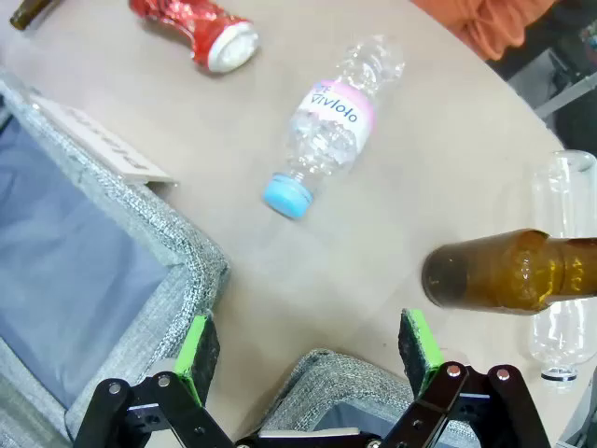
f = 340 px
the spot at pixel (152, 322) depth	0.21 m
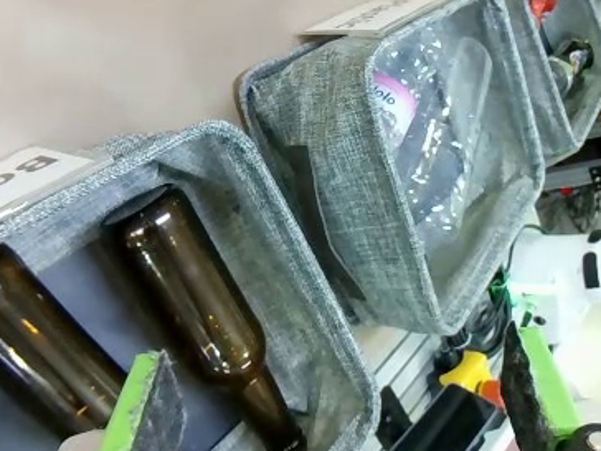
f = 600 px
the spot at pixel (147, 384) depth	0.12 m
